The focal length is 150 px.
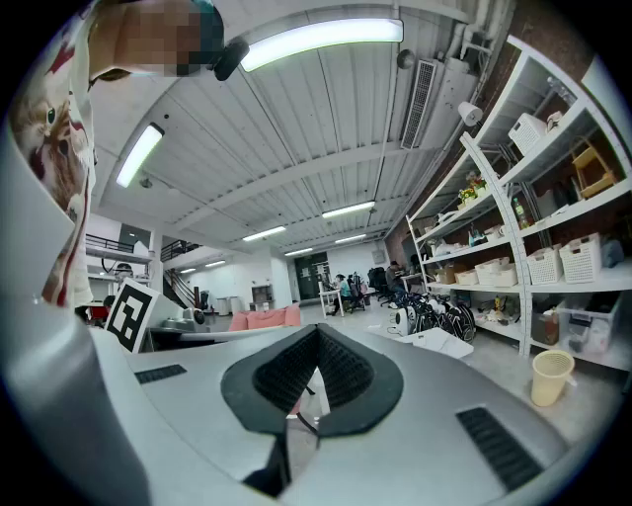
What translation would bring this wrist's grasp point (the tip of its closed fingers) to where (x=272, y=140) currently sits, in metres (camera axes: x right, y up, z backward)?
(-0.619, 1.570, -1.592)

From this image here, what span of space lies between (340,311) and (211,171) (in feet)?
15.526

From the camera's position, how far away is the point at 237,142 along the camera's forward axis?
5.195ft

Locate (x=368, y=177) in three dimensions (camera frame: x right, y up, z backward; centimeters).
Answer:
(104.3, 153.6, -277.5)

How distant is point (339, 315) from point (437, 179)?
4059mm

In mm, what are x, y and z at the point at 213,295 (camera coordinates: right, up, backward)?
(-3870, -1592, -4747)

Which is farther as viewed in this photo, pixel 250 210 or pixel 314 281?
pixel 314 281

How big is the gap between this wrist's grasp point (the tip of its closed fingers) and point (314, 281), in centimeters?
503.7

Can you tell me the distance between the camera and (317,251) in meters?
5.311

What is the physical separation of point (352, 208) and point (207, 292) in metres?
5.730

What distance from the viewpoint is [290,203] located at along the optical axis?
10.882 ft

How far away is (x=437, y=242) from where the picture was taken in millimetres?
2126

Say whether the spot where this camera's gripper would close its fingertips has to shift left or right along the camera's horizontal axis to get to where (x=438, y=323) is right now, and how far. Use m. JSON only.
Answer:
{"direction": "right", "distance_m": 1.276}

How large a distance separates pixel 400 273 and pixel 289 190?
365.7 cm

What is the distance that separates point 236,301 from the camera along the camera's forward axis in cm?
467.3

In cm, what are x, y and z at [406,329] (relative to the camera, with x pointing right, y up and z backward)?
(126.9, -111.4, -181.0)

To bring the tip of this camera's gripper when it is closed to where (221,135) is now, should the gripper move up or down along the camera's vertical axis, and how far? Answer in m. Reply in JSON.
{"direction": "up", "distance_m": 1.537}

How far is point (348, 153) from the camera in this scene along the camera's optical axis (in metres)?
2.059

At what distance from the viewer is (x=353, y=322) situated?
10.569 feet

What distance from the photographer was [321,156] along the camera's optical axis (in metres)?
2.133

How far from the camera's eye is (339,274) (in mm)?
4731

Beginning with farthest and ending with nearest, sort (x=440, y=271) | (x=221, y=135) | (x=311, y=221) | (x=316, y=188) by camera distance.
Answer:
(x=311, y=221) > (x=316, y=188) > (x=440, y=271) > (x=221, y=135)

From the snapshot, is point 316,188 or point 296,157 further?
point 316,188

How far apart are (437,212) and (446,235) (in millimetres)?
501

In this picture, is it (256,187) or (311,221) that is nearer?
(256,187)

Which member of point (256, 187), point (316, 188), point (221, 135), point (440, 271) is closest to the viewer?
point (221, 135)

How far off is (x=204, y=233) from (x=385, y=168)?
4.961 meters
